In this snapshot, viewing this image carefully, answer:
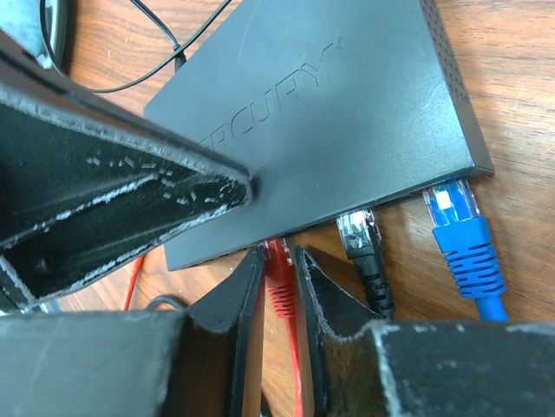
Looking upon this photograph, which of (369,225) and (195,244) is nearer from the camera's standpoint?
(369,225)

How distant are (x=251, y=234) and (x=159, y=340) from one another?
0.109 m

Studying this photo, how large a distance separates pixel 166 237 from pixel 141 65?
19.3cm

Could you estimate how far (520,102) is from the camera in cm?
10.0

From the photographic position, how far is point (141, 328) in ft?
0.110

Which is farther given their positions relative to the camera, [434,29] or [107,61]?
[107,61]

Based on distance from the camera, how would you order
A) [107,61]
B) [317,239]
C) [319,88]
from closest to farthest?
[319,88] → [317,239] → [107,61]

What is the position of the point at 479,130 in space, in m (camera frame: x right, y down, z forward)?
(0.061, -0.026, 0.105)

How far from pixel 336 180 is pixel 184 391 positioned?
0.284 feet

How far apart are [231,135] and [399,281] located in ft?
0.299

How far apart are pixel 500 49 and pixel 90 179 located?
0.133 meters

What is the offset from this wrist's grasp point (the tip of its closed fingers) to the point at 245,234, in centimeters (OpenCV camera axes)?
(-1.5, -0.9, -0.5)

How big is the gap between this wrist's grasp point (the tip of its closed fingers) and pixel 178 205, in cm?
5.0

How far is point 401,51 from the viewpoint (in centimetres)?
9.8

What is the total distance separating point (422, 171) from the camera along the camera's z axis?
95mm

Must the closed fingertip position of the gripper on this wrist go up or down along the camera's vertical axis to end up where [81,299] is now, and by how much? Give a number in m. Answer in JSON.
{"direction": "down", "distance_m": 0.074}

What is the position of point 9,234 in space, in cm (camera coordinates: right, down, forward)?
(-8.0, 0.6, 9.7)

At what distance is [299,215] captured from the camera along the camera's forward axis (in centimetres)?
12.5

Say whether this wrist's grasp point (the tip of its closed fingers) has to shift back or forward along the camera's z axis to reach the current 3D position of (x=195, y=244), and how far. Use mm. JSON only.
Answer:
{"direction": "forward", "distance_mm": 20}

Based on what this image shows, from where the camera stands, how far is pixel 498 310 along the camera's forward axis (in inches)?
3.73

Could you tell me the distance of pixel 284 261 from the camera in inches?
5.62

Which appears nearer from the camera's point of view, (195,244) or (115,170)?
(115,170)

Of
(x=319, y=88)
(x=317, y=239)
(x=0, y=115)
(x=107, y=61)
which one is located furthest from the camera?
(x=107, y=61)

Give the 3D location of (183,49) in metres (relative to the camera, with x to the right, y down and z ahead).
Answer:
(-0.062, -0.101, 0.208)

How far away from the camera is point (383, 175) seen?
0.337ft

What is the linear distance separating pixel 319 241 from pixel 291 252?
13 mm

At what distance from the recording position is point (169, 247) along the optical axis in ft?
0.611
